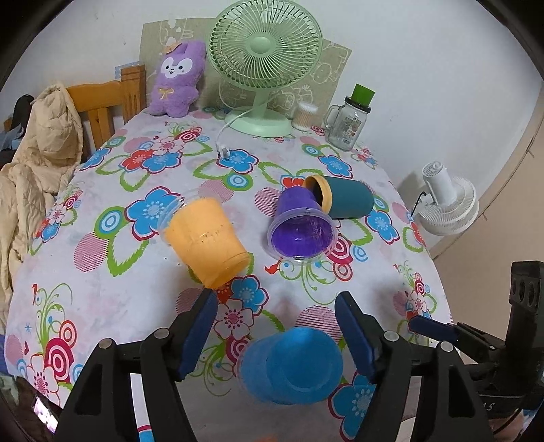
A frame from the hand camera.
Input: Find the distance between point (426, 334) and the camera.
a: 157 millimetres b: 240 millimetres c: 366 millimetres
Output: a: 157 millimetres
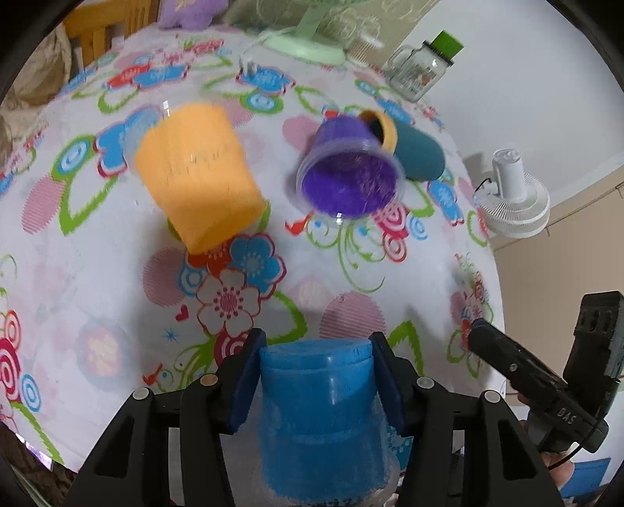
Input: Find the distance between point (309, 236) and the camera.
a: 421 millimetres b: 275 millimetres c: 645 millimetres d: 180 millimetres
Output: d: 180 millimetres
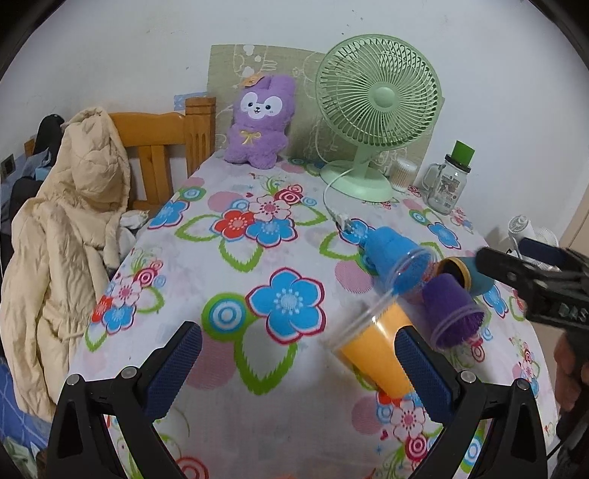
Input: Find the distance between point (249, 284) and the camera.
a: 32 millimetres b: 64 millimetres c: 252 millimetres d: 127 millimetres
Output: c: 252 millimetres
